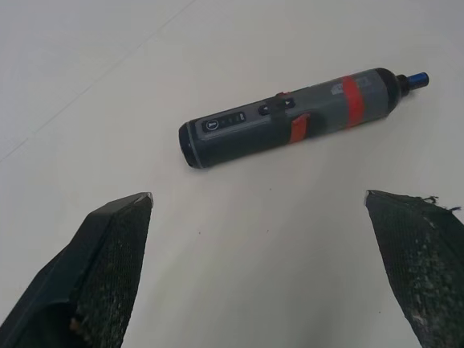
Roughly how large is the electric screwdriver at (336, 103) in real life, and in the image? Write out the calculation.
Actual span: about 17.6 cm
Opposite edges: (180, 147), (428, 78)
Apparent span = sqrt((428 - 180)^2 + (147 - 78)^2) = 257 px
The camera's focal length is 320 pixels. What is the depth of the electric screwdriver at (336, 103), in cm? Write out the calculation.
Distance from the camera = focal length * actual span / apparent span = 320 * 17.6 / 257 = 21.9 cm
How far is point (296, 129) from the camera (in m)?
0.214
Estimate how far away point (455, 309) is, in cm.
6.2
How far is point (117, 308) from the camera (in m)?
0.072
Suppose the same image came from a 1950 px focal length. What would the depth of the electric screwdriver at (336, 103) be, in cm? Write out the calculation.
Distance from the camera = focal length * actual span / apparent span = 1950 * 17.6 / 257 = 133.5 cm
